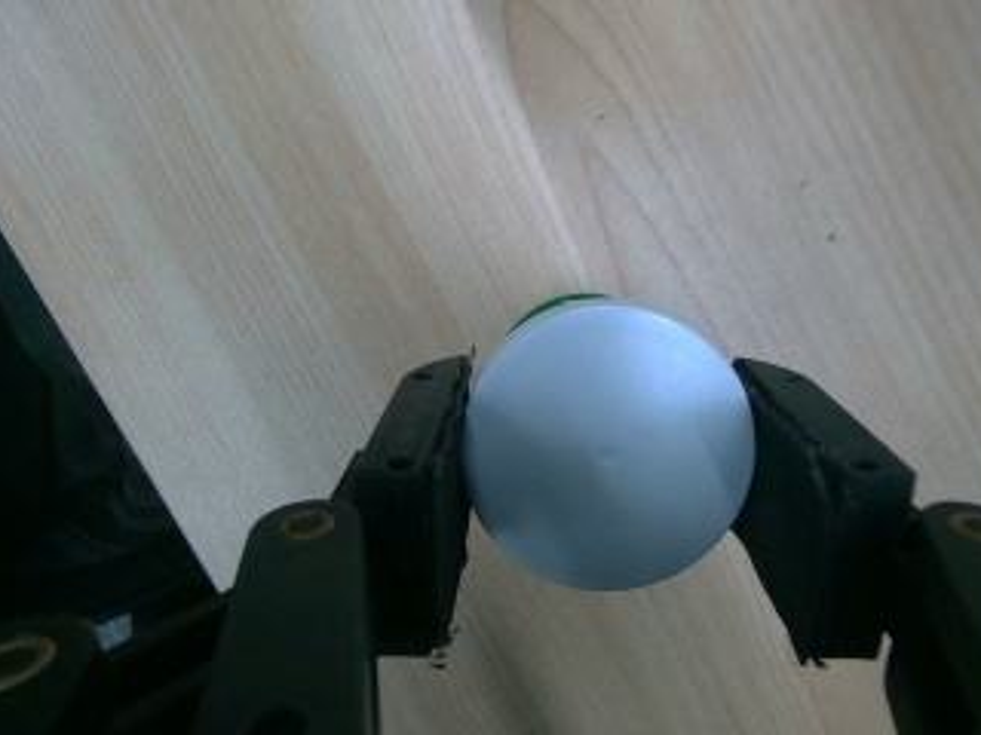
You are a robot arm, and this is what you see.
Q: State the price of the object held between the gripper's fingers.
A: I can't tell its price from the photo.
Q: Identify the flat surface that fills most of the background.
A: It is a light surface with a wood-grain pattern, like a tabletop.
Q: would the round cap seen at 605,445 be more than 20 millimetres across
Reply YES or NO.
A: YES
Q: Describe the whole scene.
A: A black two-fingered gripper holds an object with a round, pale blue-gray top, and a sliver of green shows behind it. Below is a light wood-grain surface with a few small dark specks, and a dark area lies past its edge on the left.
